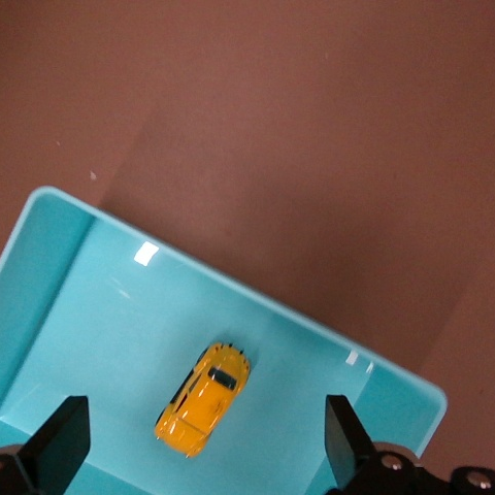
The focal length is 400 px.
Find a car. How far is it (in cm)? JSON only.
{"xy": [204, 398], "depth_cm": 31.6}
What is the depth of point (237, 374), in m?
0.32
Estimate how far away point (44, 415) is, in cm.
35.7
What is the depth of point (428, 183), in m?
0.35
